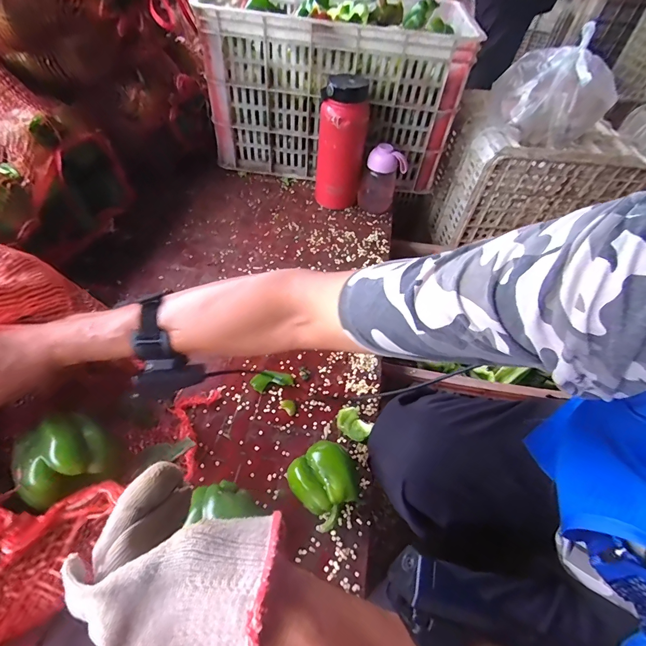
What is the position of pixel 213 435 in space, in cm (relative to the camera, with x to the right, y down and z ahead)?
(-13.5, 13.9, 43.9)

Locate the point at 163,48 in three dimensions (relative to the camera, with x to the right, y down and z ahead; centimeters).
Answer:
(-30.9, -53.2, 68.8)

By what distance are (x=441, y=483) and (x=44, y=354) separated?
40.8 centimetres

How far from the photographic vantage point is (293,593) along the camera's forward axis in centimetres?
19.6

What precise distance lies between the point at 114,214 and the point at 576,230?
0.708m

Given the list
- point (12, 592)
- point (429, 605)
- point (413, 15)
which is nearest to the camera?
point (429, 605)

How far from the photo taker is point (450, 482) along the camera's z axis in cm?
37.0

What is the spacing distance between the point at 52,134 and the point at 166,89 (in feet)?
0.855

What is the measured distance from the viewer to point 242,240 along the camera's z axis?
664mm

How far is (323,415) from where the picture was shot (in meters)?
0.469

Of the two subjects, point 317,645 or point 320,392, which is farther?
point 320,392

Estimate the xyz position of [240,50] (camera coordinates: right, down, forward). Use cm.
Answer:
(-14.8, -48.9, 63.6)

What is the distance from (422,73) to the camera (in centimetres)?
63.1

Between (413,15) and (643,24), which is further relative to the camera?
(643,24)

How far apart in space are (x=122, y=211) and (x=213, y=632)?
678mm

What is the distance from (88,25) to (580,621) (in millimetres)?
968

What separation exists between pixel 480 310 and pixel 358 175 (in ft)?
1.802

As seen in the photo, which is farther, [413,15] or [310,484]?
[413,15]

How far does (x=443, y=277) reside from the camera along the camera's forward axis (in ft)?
0.811

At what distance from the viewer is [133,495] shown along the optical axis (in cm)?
21.3

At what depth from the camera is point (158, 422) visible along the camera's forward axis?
1.443 feet

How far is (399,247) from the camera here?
800mm

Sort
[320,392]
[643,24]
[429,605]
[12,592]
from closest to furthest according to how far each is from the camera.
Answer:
[429,605] < [12,592] < [320,392] < [643,24]
